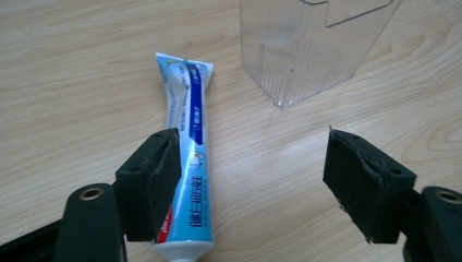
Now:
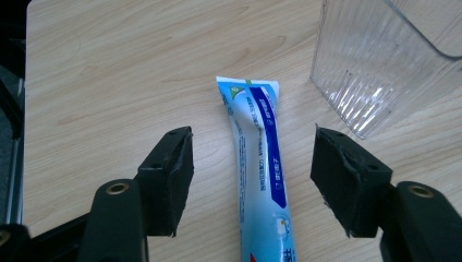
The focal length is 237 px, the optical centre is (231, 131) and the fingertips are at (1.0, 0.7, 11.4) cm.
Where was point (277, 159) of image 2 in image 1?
[198, 108]
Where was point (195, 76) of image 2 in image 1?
[141, 60]
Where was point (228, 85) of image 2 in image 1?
[165, 59]
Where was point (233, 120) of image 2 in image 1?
[168, 88]
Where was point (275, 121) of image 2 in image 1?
[201, 83]
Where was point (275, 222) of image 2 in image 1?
[189, 154]
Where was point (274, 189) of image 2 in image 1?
[192, 129]
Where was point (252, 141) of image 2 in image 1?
[180, 100]
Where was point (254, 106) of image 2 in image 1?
[184, 71]
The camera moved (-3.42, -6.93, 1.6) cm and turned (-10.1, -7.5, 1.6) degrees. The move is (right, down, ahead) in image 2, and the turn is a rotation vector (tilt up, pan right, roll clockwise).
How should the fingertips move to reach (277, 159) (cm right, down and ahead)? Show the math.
In image 1: (198, 108)
Lens distortion: small
Without the rotation = (198, 108) rotated by (10.1, 7.5, -1.6) degrees = (228, 66)
Shift in y = 66 - 159 = -93 px
Pixels from centre = 66 - 131 = -65 px
Depth = (focal length * move down - pixels from centre * move ahead) / shift = (237 * (-6.93) - (-65) * 1.6) / (-93) = (-1642.41 - (-104)) / (-93) = -1538.41 / (-93) = 16.5 cm
Right of the camera = (x - centre x) * depth / focal length = (277 - 231) * 16.5 / 237 = 3.2 cm
Down from the camera = (y - centre y) * depth / focal length = (159 - 131) * 16.5 / 237 = 1.9 cm
Offset = (right, down, depth) - fingertips = (3.2, 1.9, 16.5) - (1.0, 0.7, 11.4) = (2.2, 1.2, 5.1) cm
Between the fingers? no
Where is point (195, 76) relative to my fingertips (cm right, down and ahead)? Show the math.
In image 1: (141, 60)
Lens distortion: small
Without the rotation = (141, 60) rotated by (10.1, 7.5, -1.6) degrees = (168, 18)
Shift in y = 18 - 76 = -58 px
Pixels from centre = 18 - 131 = -113 px
Depth = (focal length * move down - pixels from centre * move ahead) / shift = (237 * (-6.93) - (-113) * 1.6) / (-58) = (-1642.41 - (-180.8)) / (-58) = -1461.61 / (-58) = 25.2 cm
Right of the camera = (x - centre x) * depth / focal length = (195 - 231) * 25.2 / 237 = -3.8 cm
Down from the camera = (y - centre y) * depth / focal length = (76 - 131) * 25.2 / 237 = -5.8 cm
Offset = (right, down, depth) - fingertips = (-3.8, -5.8, 25.2) - (1.0, 0.7, 11.4) = (-4.8, -6.5, 13.8) cm
Between the fingers? no
